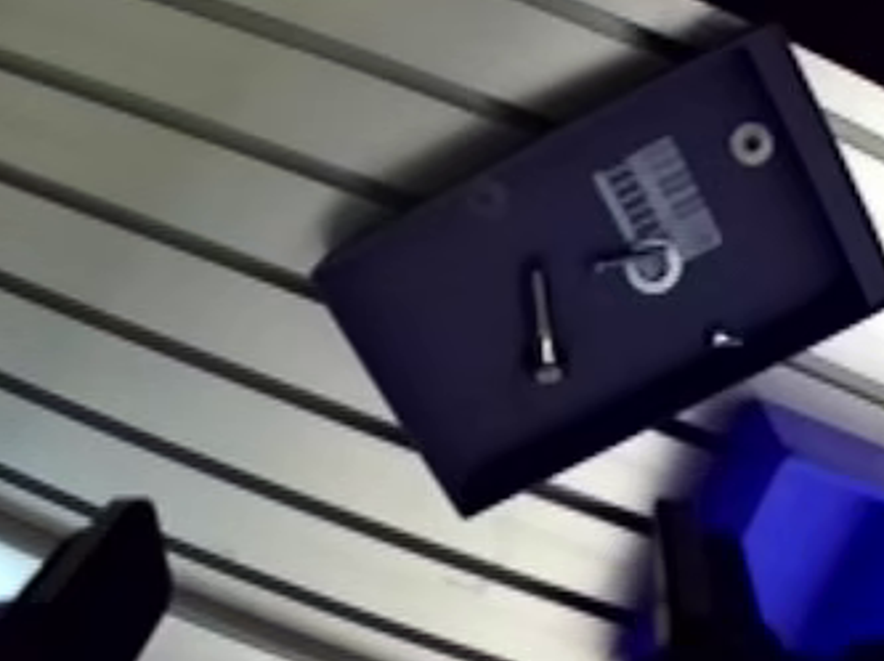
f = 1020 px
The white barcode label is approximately 3.5 cm in width.
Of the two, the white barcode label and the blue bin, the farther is the blue bin.
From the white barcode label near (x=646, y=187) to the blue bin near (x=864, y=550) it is 20.3 cm.
